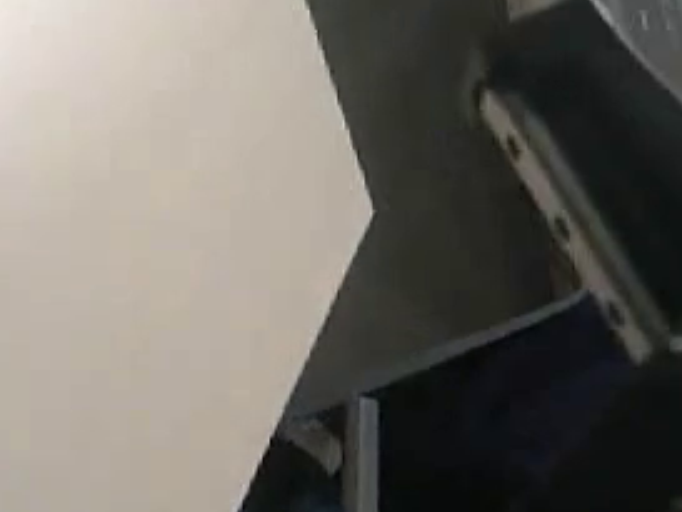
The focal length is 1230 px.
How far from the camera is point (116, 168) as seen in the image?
1.530 ft

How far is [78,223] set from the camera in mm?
434

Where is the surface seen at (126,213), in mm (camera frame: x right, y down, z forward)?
(-83, -16, 469)

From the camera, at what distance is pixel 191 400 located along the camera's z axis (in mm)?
496

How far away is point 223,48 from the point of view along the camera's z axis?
23.05 inches

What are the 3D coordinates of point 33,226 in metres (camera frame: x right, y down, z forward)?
(-0.103, -0.010, 0.406)

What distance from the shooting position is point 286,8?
678 millimetres

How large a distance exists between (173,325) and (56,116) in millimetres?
104

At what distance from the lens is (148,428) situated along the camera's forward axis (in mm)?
459

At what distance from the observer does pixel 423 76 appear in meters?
1.520

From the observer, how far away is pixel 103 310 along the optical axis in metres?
0.441

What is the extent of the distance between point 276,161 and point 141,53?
14.0cm

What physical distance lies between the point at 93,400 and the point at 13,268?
0.200 feet

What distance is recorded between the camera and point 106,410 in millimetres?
432

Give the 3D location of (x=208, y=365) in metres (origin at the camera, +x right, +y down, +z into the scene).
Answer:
(-0.056, 0.047, 0.516)
